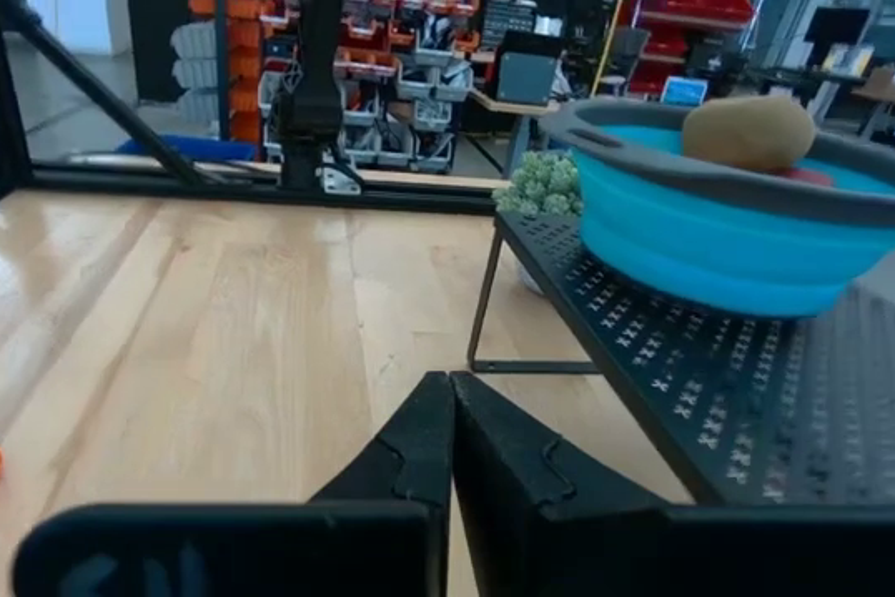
1. In 3D, how far are the fingertips from the blue bowl at (751,241), in centimetres?
Approximately 20.0 cm
